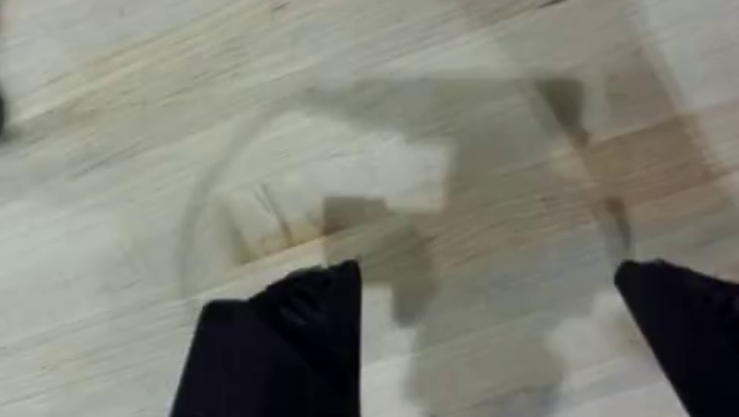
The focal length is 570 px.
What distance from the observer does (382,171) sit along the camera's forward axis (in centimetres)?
36.7

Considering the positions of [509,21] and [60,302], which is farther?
[60,302]

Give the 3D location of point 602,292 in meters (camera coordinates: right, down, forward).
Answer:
(0.150, 0.054, 0.365)

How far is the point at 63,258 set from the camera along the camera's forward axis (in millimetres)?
382

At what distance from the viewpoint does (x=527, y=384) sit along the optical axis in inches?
14.64

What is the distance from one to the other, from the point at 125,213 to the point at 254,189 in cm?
8.9

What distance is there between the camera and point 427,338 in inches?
14.68

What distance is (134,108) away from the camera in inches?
14.66

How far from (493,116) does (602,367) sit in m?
0.178

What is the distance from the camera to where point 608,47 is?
13.97 inches

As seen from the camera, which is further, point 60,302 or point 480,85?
point 60,302

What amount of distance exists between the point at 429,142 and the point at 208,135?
14.4cm

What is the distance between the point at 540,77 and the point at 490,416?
0.726 feet

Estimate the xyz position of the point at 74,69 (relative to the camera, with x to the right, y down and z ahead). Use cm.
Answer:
(-19.3, -9.1, 37.3)

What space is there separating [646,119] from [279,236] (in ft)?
0.794

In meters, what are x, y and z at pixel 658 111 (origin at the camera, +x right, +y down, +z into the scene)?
(0.178, -0.059, 0.356)

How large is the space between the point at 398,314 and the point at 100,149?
0.740 feet

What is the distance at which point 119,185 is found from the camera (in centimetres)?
37.6

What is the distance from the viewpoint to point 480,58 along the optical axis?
0.359 metres

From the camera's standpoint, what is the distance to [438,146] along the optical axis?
14.33 inches
